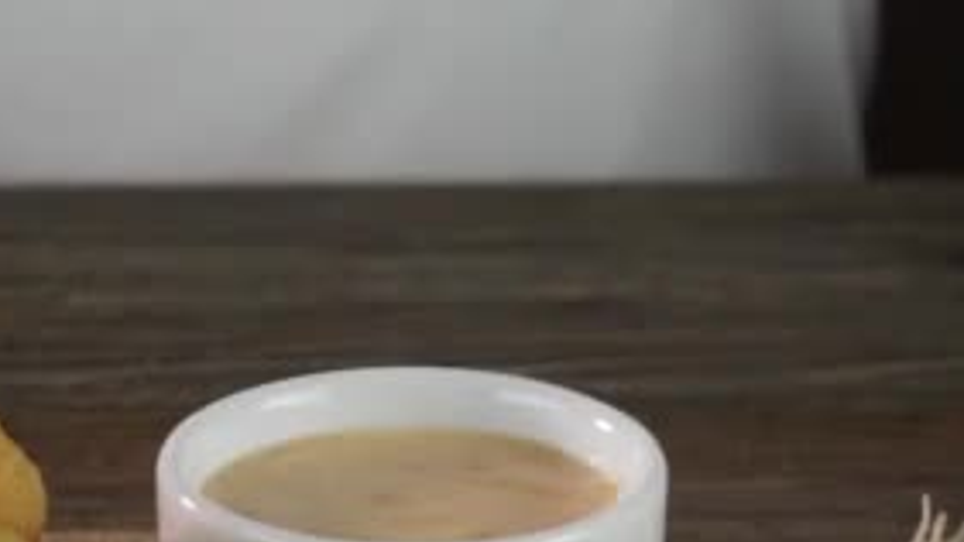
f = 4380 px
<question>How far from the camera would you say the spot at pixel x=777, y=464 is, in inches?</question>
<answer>34.9 inches</answer>
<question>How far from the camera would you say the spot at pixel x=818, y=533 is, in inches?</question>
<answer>33.3 inches</answer>
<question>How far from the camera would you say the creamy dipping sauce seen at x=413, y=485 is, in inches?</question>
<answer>29.2 inches</answer>
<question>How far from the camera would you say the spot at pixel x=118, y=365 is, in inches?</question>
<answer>37.2 inches</answer>
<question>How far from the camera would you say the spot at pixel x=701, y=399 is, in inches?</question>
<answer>36.4 inches</answer>
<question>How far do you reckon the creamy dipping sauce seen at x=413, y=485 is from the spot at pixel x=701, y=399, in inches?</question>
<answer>7.8 inches</answer>
